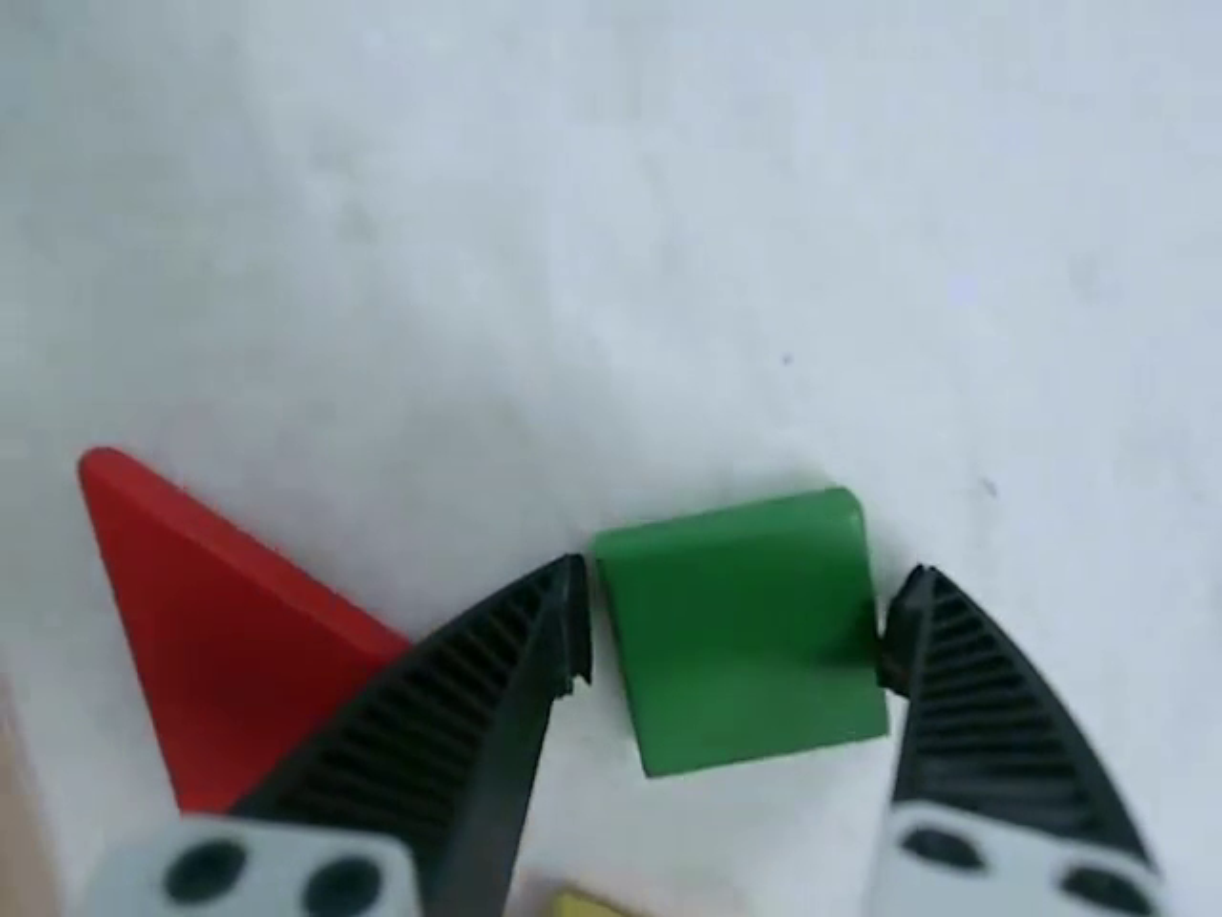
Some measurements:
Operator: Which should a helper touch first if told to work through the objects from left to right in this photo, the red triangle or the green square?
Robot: The red triangle
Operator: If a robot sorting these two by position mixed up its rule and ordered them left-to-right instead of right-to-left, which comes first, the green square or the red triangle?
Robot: The red triangle
